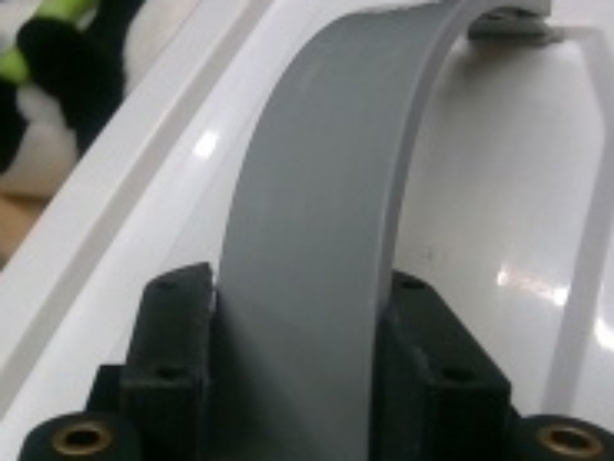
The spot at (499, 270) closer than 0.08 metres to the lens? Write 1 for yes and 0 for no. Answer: 0
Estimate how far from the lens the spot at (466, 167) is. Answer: 0.186 metres
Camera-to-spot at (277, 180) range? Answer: 0.109 metres
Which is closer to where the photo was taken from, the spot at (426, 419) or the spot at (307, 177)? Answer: The spot at (426, 419)
